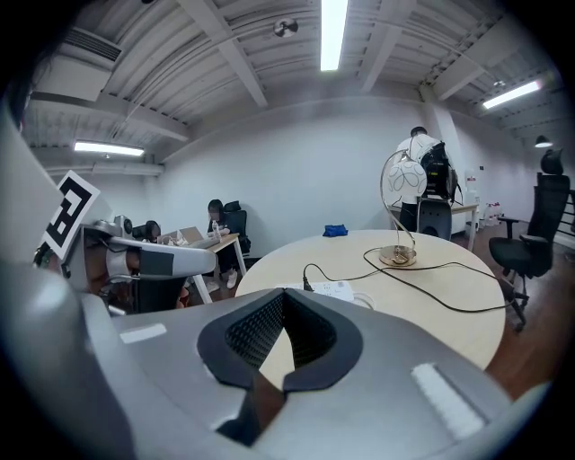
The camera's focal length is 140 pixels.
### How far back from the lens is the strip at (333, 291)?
approximately 32 centimetres

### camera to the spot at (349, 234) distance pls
approximately 84 centimetres

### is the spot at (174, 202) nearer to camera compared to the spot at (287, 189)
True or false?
false

